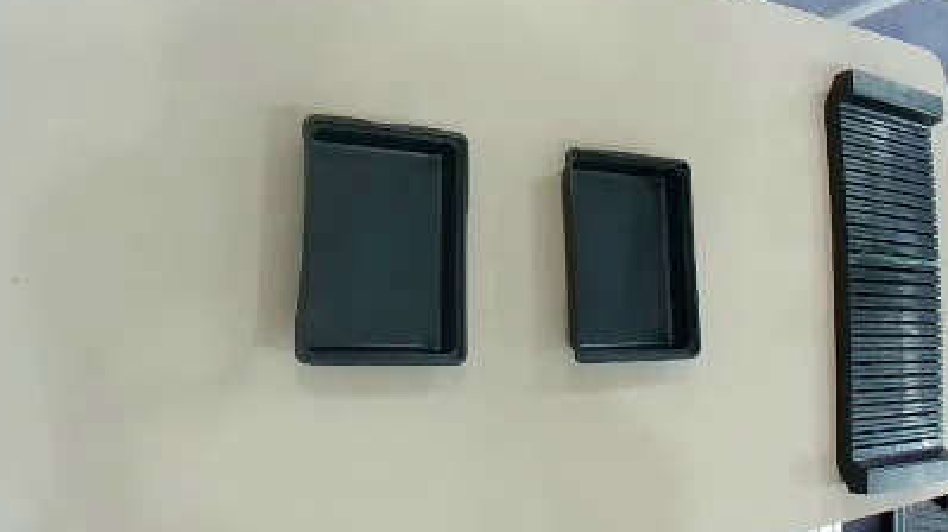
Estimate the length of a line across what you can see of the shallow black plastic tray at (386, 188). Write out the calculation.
Actual size ≈ 13.1 cm
Edges: (301, 240), (463, 243)
Size in pixels = √((463 − 301)² + (243 − 240)²) = 162 px
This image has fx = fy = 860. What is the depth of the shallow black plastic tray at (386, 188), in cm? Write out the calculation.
Depth = focal length × actual size / size in pixels = 860 × 13.1 / 162 = 69.5 cm
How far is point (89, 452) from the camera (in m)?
0.56
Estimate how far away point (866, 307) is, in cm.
92.9
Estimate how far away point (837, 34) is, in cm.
96.4
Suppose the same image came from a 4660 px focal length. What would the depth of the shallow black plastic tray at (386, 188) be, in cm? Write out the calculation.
Depth = focal length × actual size / size in pixels = 4660 × 13.1 / 162 = 376.8 cm
